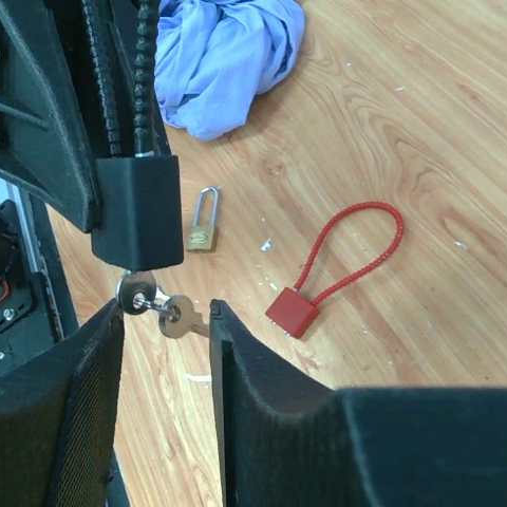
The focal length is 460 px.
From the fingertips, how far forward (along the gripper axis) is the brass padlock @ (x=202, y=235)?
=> 22.8 cm
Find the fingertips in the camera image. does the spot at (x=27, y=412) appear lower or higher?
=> lower
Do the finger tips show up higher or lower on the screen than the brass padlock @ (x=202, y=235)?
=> lower
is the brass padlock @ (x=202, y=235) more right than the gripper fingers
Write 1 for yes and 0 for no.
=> 1
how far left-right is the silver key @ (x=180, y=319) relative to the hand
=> right 0.4 cm
